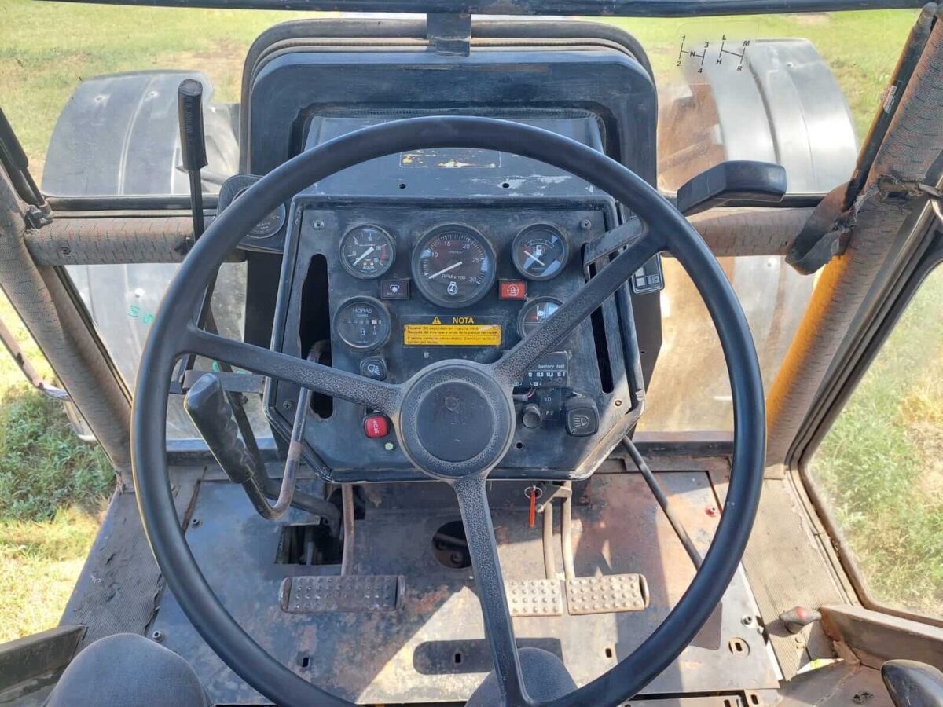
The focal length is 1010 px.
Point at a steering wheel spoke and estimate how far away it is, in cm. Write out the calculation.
Location: (296, 371)
Edges: (187, 338), (398, 401)
Apparent size = √((398 − 187)² + (401 − 338)²) = 220 px
Actual size ≈ 18.1 cm
Depth = focal length × actual size / apparent size = 1010 × 18.1 / 220 = 83.1 cm
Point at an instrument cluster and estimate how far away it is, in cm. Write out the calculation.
Location: (446, 274)
Edges: (339, 308), (569, 258)
Apparent size = √((569 − 339)² + (308 − 258)²) = 235 px
Actual size ≈ 22.6 cm
Depth = focal length × actual size / apparent size = 1010 × 22.6 / 235 = 97.1 cm
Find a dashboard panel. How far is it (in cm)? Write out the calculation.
Location: (420, 239)
Edges: (413, 55), (496, 477)
Apparent size = √((496 − 413)² + (477 − 55)²) = 430 px
Actual size ≈ 42.3 cm
Depth = focal length × actual size / apparent size = 1010 × 42.3 / 430 = 99.4 cm
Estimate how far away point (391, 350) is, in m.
0.97
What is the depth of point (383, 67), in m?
1.03
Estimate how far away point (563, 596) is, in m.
1.17
